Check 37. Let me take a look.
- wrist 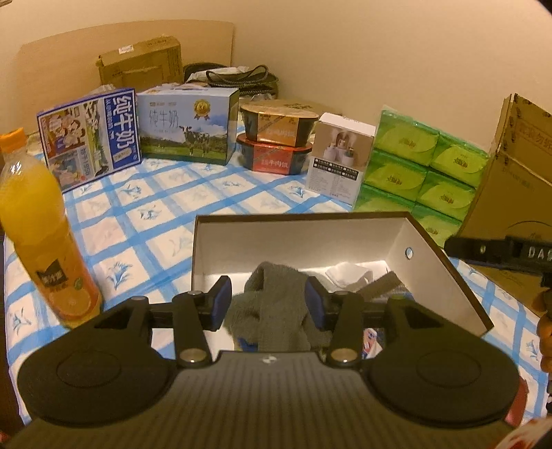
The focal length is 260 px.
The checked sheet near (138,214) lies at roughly 49 cm from the camera.
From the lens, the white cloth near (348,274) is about 42 cm away.
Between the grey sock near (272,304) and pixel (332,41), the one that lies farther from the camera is pixel (332,41).
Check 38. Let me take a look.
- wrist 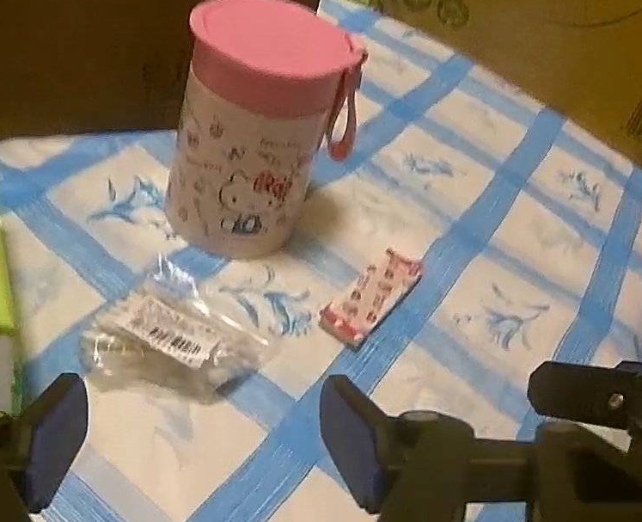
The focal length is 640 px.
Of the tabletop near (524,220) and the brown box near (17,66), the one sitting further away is the tabletop.
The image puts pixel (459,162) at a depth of 54 cm.
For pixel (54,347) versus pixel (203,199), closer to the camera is pixel (54,347).
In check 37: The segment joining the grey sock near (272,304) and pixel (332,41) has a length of 125 cm.
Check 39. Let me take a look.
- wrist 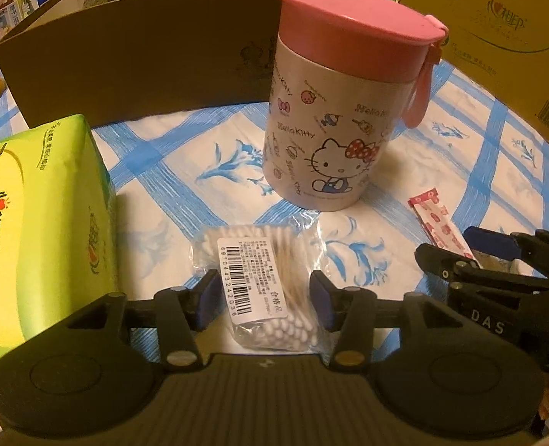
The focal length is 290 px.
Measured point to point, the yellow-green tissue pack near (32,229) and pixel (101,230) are 5 cm apart.
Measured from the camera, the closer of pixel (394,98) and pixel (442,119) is pixel (394,98).
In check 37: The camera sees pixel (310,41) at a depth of 109 cm.
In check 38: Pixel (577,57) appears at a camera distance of 63 cm.
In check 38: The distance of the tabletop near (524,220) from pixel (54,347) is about 38 cm.
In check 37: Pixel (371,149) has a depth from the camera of 50 cm.
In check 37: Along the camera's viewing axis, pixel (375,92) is 99 cm out.
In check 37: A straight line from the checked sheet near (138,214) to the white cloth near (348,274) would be 43 cm long.
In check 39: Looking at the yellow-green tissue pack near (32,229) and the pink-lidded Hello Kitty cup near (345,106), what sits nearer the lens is the yellow-green tissue pack.
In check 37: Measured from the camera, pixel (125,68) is 92 cm away.
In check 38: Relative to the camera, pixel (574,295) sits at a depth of 46 cm.
